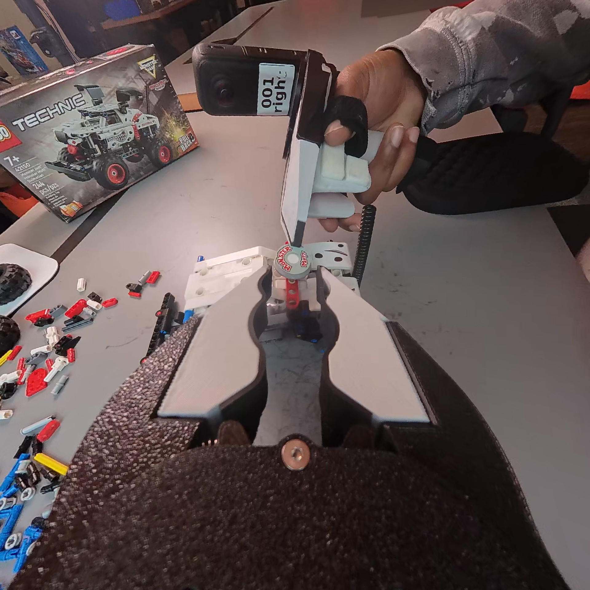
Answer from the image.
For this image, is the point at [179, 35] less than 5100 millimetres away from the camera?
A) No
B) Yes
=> B) Yes
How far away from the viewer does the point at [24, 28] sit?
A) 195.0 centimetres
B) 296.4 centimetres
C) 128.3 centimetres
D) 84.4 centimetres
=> B) 296.4 centimetres
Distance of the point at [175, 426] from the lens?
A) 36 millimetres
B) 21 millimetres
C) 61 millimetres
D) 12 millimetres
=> C) 61 millimetres
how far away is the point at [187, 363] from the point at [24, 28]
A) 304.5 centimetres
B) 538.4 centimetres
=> B) 538.4 centimetres
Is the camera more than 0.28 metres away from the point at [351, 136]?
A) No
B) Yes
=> A) No
